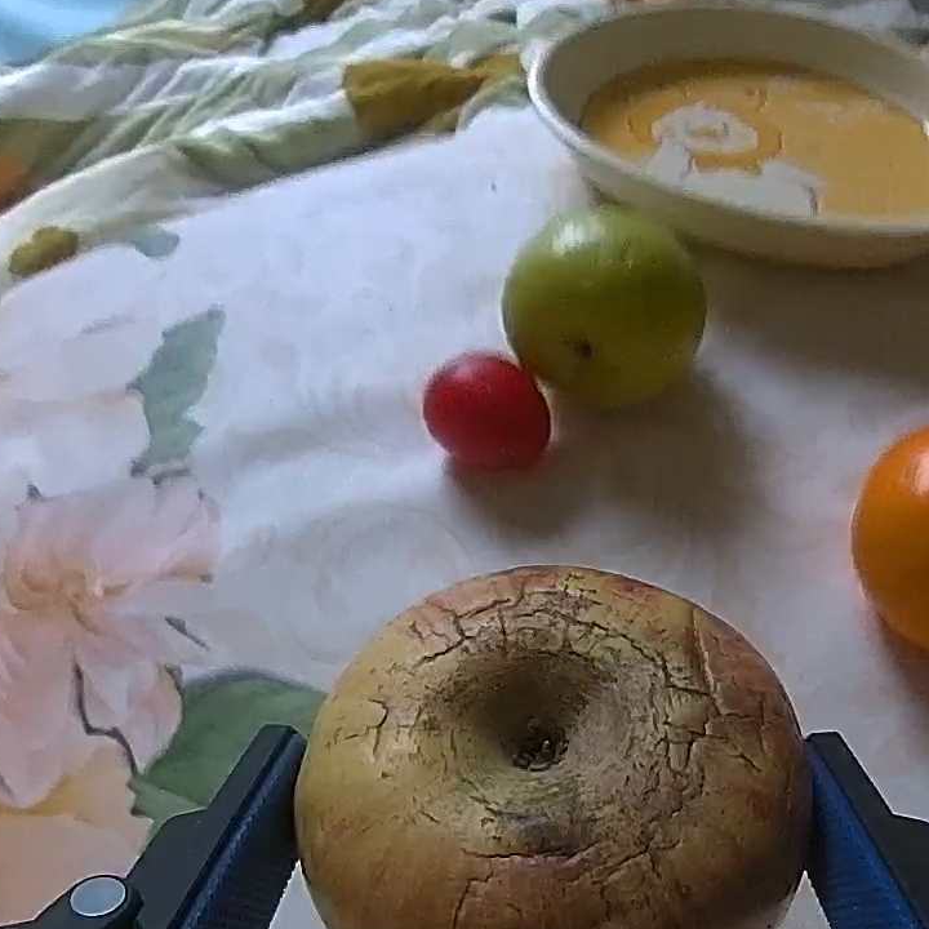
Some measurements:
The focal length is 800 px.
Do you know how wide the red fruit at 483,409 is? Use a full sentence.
In reality, the red fruit at 483,409 is 32 mm wide.
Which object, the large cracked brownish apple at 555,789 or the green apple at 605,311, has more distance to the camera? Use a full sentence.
From the camera's viewpoint, the farther of the large cracked brownish apple at 555,789 and the green apple at 605,311 is the green apple.
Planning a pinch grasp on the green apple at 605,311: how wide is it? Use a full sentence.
The green apple at 605,311 has a width of 52 mm.
